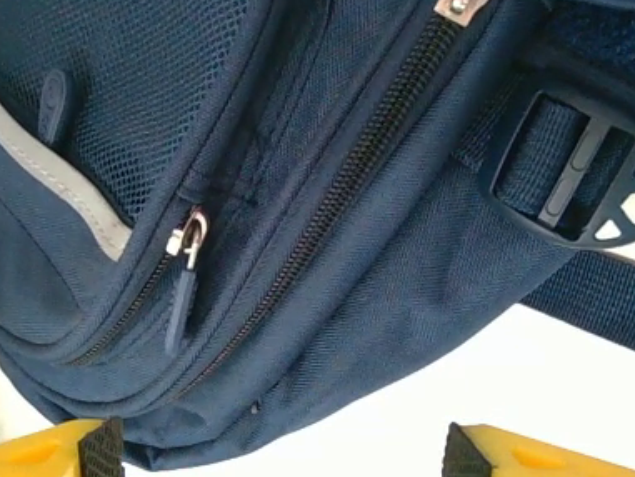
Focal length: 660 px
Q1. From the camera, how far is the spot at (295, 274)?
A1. Estimated at 16.8 centimetres.

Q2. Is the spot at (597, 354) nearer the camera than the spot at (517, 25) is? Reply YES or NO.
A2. NO

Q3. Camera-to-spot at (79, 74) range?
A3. I'd say 18.7 centimetres.

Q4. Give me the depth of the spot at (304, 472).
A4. Depth: 27.8 centimetres.

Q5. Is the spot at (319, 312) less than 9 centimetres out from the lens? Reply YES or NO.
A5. NO

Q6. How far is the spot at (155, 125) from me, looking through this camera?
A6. About 17.1 centimetres from the camera.

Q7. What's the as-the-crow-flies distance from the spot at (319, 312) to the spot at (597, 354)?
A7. approx 9.2 centimetres

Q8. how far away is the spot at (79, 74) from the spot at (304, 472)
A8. approx 18.4 centimetres

